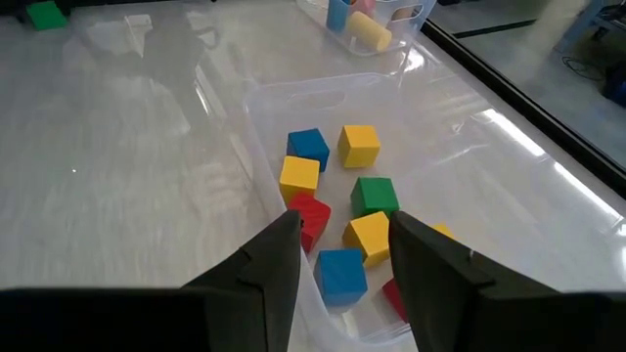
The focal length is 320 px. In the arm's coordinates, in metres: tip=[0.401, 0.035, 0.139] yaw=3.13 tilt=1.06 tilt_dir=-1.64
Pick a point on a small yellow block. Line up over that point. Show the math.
Small yellow block: pixel (300, 169)
Where the gripper would land: (305, 336)
Gap right in the picture ≈ -0.009 m
Gap up in the picture ≈ 0.117 m
Picture right, in the arm's axes = (cos(yaw), sin(yaw)) = (cos(3.13), sin(3.13)) = (-1.000, 0.012)
Picture up, in the arm's axes = (-sin(yaw), cos(yaw)) = (-0.012, -1.000)
Move = gap right × picture right + gap up × picture up = -0.009 × (-1.000, 0.012) + 0.117 × (-0.012, -1.000) = (0.008, -0.117) m
Target = tip + move = (0.401, 0.035) + (0.008, -0.117) = (0.409, -0.082) m
Distance to move = √(0.008² + (-0.117)²) = 0.117 m
Lined up before the move (within 0.02 m)? 0.117 ≥ 0.02, so no
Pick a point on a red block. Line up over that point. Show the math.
Red block: pixel (314, 210)
Where the gripper would land: (305, 336)
Gap right in the picture ≈ 0.002 m
Gap up in the picture ≈ 0.078 m
Picture right, in the arm's axes = (cos(yaw), sin(yaw)) = (cos(3.13), sin(3.13)) = (-1.000, 0.012)
Picture up, in the arm's axes = (-sin(yaw), cos(yaw)) = (-0.012, -1.000)
Move = gap right × picture right + gap up × picture up = 0.002 × (-1.000, 0.012) + 0.078 × (-0.012, -1.000) = (-0.003, -0.078) m
Target = tip + move = (0.401, 0.035) + (-0.003, -0.078) = (0.398, -0.043) m
Distance to move = √((-0.003)² + (-0.078)²) = 0.078 m
Lined up before the move (within 0.02 m)? 0.078 ≥ 0.02, so no
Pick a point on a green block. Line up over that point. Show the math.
Green block: pixel (373, 197)
Where the gripper would land: (305, 336)
Gap right in the picture ≈ 0.050 m
Gap up in the picture ≈ 0.097 m
Picture right, in the arm's axes = (cos(yaw), sin(yaw)) = (cos(3.13), sin(3.13)) = (-1.000, 0.012)
Picture up, in the arm's axes = (-sin(yaw), cos(yaw)) = (-0.012, -1.000)
Move = gap right × picture right + gap up × picture up = 0.050 × (-1.000, 0.012) + 0.097 × (-0.012, -1.000) = (-0.051, -0.096) m
Target = tip + move = (0.401, 0.035) + (-0.051, -0.096) = (0.350, -0.061) m
Distance to move = √((-0.051)² + (-0.096)²) = 0.109 m
Lined up before the move (within 0.02 m)? 0.109 ≥ 0.02, so no
